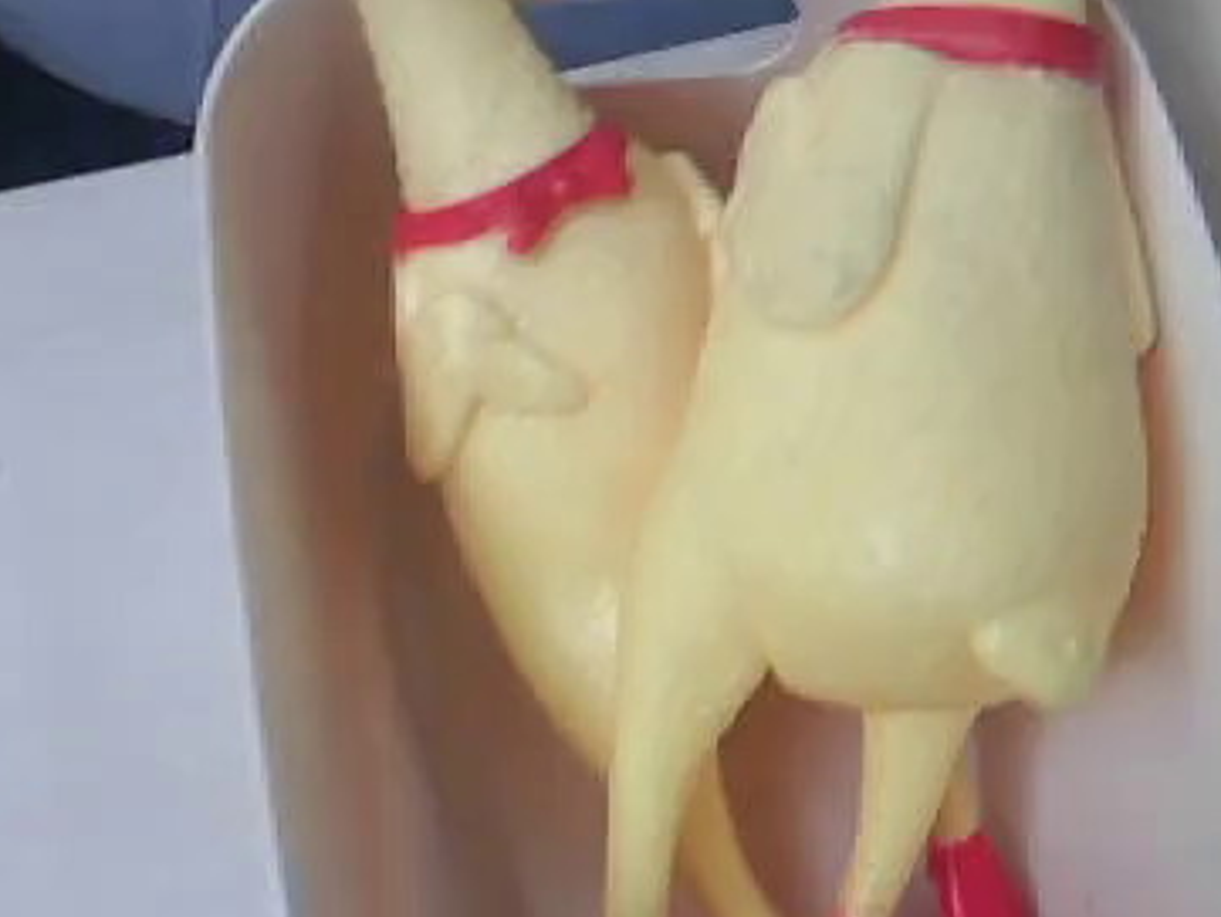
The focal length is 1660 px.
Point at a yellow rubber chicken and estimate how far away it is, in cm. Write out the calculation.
Pixel: (897, 512)
Opposite edges: (658, 492), (1120, 610)
Apparent size = sqrt((1120 - 658)**2 + (610 - 492)**2) = 477 px
Real size ~ 8.5 cm
Distance = focal length * real size / apparent size = 1660 * 8.5 / 477 = 29.6 cm
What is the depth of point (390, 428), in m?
0.37
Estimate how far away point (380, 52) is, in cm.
31.5
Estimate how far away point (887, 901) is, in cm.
35.2
